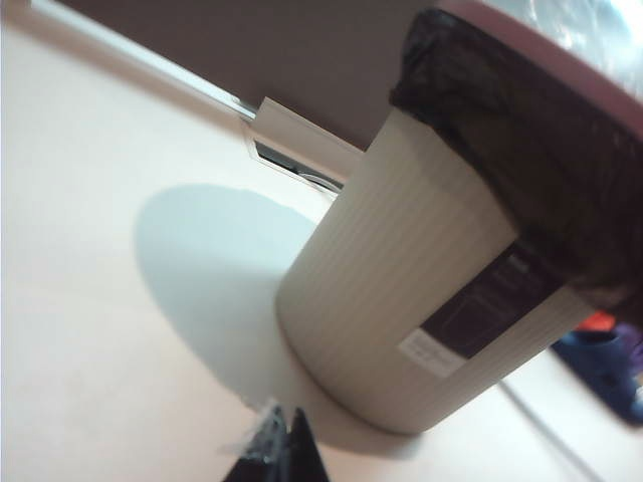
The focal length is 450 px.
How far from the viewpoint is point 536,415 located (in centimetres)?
54.1

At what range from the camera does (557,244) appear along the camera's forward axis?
0.24m

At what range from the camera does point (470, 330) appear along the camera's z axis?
28.8cm

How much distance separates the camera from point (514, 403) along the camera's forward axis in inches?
20.88

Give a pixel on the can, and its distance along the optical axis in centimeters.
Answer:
[402, 300], 29.5 centimeters

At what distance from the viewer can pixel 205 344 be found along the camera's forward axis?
30.3 centimetres

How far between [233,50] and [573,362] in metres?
0.72

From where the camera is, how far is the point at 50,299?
0.26 metres

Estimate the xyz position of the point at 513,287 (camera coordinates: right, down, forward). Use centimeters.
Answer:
(10.8, 2.7, 26.8)

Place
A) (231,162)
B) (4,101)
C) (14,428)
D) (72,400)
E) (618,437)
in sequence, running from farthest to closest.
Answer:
(618,437), (231,162), (4,101), (72,400), (14,428)

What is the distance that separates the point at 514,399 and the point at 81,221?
1.603 feet

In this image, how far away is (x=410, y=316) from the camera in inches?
11.62

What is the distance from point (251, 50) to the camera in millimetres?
654

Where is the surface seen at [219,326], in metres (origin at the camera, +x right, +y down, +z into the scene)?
(-0.079, 0.060, 0.324)

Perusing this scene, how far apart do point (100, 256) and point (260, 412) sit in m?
0.15

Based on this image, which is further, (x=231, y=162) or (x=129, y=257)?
(x=231, y=162)

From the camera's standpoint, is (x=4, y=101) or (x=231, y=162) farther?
(x=231, y=162)

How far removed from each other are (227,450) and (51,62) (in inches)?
17.31
